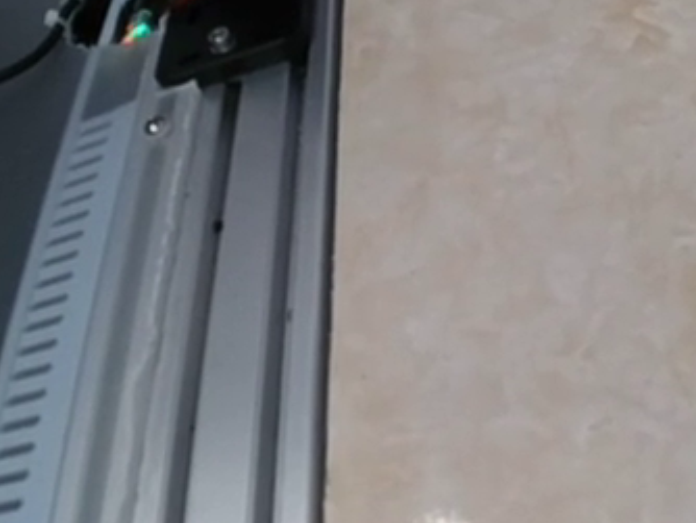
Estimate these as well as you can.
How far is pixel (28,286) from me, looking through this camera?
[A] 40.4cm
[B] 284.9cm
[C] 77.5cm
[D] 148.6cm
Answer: A
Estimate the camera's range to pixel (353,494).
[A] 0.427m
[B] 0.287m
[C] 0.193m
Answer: B
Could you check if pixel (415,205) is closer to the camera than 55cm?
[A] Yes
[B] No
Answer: A
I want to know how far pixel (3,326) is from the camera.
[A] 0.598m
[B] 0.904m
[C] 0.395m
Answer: C
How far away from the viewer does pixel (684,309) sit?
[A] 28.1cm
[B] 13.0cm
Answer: A
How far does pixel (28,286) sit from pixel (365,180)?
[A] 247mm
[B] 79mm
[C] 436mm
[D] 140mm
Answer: D
